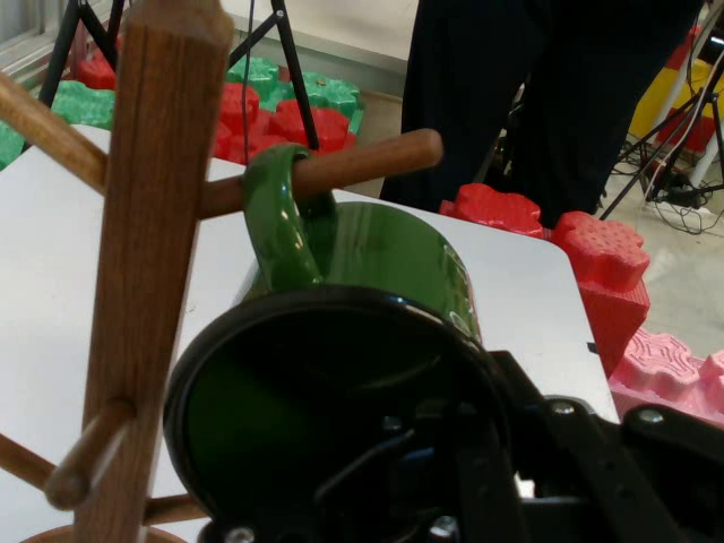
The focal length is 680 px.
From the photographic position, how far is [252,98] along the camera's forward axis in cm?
111.0

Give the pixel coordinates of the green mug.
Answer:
(373, 260)

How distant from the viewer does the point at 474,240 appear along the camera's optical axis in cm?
79.1

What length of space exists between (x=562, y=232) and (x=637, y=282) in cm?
12.1

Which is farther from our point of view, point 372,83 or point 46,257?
point 372,83

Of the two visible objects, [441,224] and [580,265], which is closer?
[441,224]

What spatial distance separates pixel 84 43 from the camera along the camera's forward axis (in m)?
1.05

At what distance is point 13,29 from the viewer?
0.99 m

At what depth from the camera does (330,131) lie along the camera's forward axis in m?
1.09

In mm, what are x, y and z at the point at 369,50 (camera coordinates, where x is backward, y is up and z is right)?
(-1252, 403, 12)

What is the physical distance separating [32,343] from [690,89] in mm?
2870

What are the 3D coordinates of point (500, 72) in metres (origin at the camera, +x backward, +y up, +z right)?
(-0.959, 0.277, 0.192)

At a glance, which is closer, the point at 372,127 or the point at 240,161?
the point at 240,161

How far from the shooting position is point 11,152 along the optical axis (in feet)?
2.88

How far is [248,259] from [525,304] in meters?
0.28

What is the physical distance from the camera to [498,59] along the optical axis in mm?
946

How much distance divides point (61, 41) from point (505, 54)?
1.826ft

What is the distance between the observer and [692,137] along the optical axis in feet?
9.43
